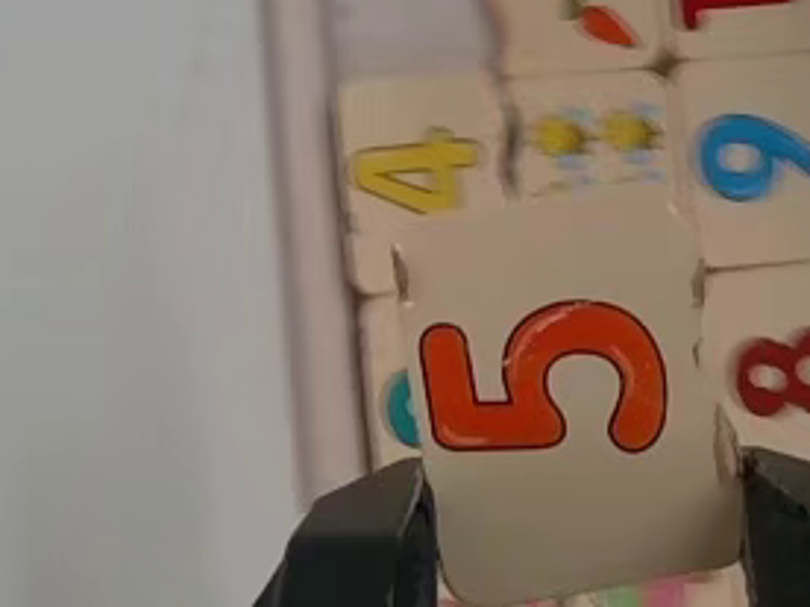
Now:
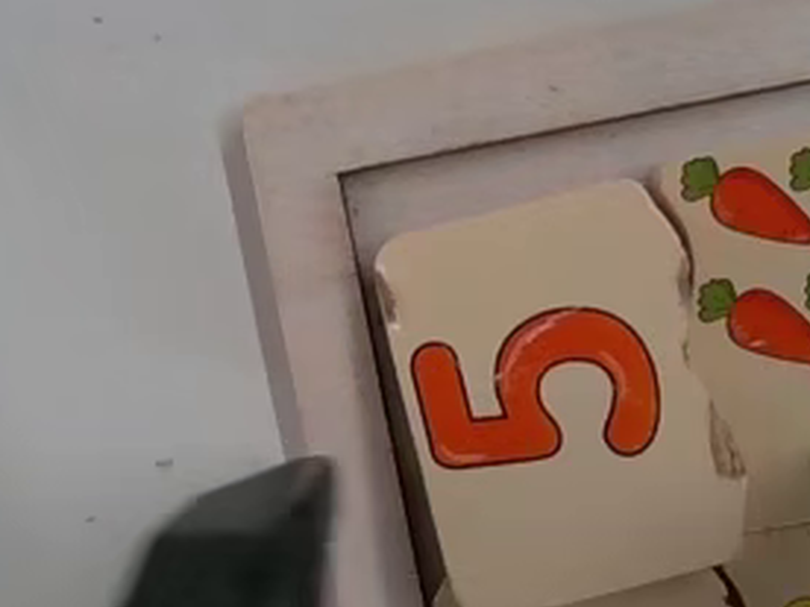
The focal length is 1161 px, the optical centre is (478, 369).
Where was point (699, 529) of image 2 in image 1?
[490, 57]
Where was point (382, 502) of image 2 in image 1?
[314, 46]
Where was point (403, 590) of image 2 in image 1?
[320, 95]
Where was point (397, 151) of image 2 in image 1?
out of view
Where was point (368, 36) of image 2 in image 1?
out of view
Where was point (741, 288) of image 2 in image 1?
out of view
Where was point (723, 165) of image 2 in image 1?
out of view
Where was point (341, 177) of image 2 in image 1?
out of view
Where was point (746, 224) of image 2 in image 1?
out of view
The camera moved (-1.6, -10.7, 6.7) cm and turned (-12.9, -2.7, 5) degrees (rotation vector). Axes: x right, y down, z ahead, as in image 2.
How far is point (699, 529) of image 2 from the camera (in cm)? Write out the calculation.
Same point in image 1: (490, 57)
Lens distortion: small
Without the rotation = (490, 57) rotated by (12.9, 2.7, -5) degrees = (507, -249)
Parallax in y = -249 − 529 = -778 px
Pixels from centre = -249 − 369 = -618 px
Depth = (focal length × move down − pixels from centre × move ahead) ÷ parallax = (1161 × (-10.7) − (-618) × 6.7) ÷ (-778) = (-12422.7 − (-4140.6)) ÷ (-778) = -8282.1 ÷ (-778) = 10.6 cm
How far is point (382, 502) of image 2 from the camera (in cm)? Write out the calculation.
Same point in image 1: (314, 46)
Lens distortion: small
Without the rotation = (314, 46) rotated by (12.9, 2.7, -5) degrees = (315, -241)
Parallax in y = -241 − 502 = -743 px
Pixels from centre = -241 − 369 = -610 px
Depth = (focal length × move down − pixels from centre × move ahead) ÷ parallax = (1161 × (-10.7) − (-610) × 6.7) ÷ (-743) = (-12422.7 − (-4087)) ÷ (-743) = -8335.7 ÷ (-743) = 11.2 cm
